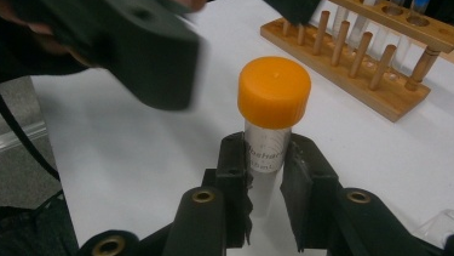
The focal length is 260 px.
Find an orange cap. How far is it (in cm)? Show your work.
Location: (274, 90)
Edges: (269, 128), (278, 57)
Span in the image = sqrt((278 - 269)**2 + (128 - 57)**2) = 72 px
True span ~ 1.8 cm
Depth = focal length * true span / span in the image = 260 * 1.8 / 72 = 6.5 cm
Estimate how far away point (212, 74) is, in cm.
35.7
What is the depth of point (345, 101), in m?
0.323
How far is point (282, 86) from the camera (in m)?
0.060
